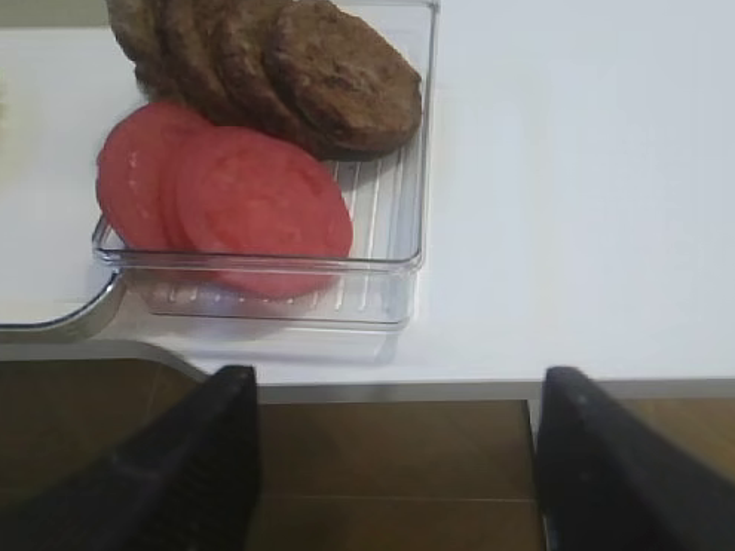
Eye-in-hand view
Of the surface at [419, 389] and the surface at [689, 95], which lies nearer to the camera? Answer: surface at [419, 389]
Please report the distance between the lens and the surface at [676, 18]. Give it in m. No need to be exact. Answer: 0.45
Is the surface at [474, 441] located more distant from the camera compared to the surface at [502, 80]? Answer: Yes.
